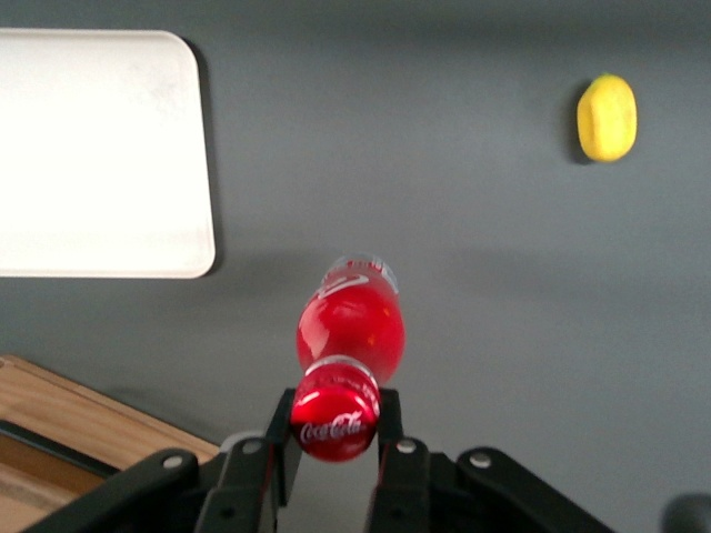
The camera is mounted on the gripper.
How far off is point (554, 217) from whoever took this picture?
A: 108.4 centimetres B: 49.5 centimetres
B
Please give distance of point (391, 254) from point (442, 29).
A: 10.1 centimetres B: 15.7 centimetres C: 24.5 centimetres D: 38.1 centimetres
C
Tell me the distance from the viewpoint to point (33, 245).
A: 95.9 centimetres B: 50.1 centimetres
B
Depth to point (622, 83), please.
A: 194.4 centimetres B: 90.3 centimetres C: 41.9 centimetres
C
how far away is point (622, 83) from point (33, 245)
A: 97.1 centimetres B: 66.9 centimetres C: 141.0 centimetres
B
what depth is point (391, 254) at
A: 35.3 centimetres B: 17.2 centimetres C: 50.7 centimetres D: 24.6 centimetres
C
